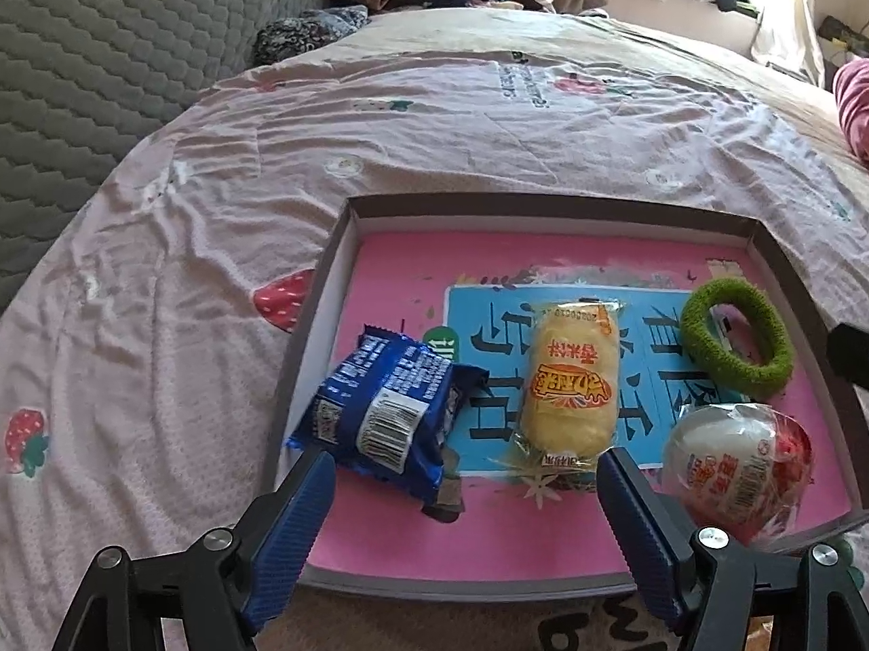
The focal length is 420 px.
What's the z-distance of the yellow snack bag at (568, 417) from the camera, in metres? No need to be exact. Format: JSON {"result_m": 0.17}
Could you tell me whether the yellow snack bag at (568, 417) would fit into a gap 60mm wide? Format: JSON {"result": true}
